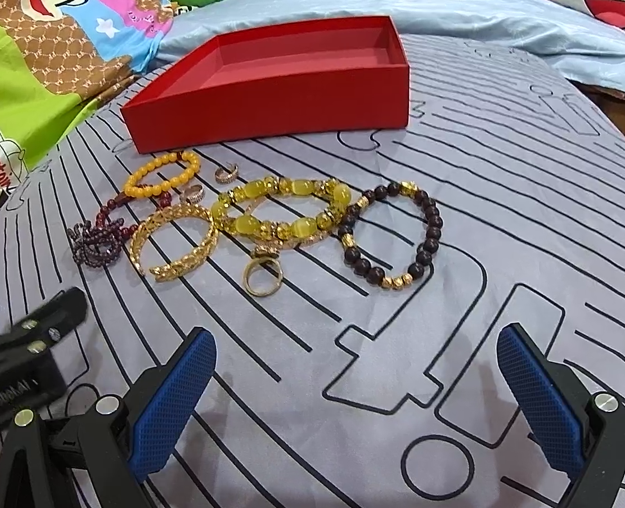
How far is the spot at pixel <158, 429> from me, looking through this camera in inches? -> 2.9
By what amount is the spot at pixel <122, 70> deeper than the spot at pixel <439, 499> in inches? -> 16.6
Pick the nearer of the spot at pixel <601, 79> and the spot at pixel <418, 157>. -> spot at pixel <418, 157>
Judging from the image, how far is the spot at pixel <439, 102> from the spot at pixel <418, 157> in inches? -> 3.7
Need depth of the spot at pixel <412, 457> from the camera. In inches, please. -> 4.1
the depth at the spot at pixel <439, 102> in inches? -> 10.7
